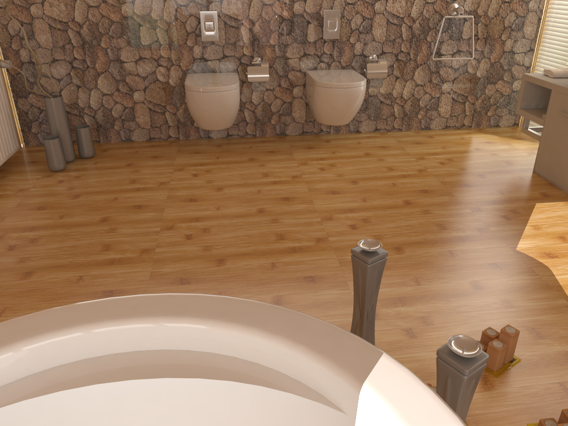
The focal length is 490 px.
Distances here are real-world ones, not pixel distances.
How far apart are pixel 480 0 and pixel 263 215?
243cm

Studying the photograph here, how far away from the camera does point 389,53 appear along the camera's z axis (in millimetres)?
3725

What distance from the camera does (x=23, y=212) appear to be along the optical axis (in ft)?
8.83

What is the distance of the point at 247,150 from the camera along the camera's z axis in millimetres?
3627

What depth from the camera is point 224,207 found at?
108 inches

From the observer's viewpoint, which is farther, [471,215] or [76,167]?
[76,167]

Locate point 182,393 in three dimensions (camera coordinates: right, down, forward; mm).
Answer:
(-167, 296, 807)

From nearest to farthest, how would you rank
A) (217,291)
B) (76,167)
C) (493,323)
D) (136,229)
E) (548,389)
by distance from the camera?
(548,389), (493,323), (217,291), (136,229), (76,167)

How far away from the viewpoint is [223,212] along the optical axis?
106 inches

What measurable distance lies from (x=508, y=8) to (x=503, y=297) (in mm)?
2656

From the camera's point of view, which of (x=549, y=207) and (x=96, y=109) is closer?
(x=549, y=207)

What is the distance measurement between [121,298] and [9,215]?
2210 millimetres

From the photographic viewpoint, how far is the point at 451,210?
2.70m

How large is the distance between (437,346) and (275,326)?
3.77ft

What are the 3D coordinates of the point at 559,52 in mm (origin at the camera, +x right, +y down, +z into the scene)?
(2037, -1185, 3630)

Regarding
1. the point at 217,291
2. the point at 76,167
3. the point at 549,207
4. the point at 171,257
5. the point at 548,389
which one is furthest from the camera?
the point at 76,167

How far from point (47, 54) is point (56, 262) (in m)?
1.90

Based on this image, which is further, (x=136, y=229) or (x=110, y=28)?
(x=110, y=28)

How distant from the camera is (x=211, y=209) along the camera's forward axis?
272cm

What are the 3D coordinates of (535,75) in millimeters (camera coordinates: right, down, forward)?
(1635, -896, 3197)

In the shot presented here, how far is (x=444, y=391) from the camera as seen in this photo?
107 centimetres

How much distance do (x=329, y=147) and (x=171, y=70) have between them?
1287 millimetres

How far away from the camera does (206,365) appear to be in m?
0.75
